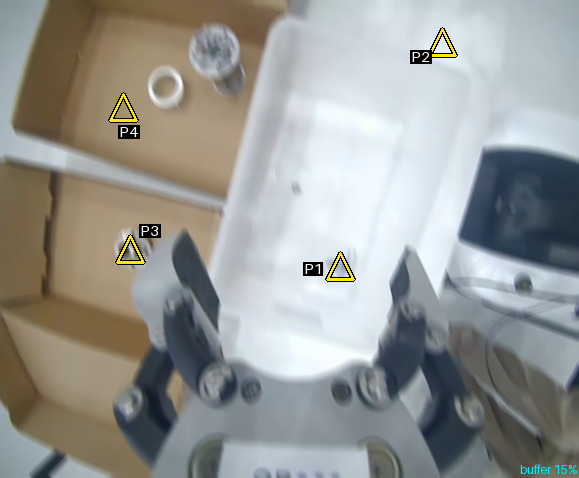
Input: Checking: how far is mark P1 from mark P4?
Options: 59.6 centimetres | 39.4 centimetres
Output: 39.4 centimetres
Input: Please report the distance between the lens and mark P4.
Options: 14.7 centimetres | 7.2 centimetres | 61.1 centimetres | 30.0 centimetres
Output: 30.0 centimetres
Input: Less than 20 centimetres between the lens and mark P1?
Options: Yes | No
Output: No
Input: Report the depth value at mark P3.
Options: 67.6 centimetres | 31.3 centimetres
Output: 31.3 centimetres
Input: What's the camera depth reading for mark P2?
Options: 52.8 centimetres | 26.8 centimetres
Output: 26.8 centimetres
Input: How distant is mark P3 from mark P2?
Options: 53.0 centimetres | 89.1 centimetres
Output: 53.0 centimetres
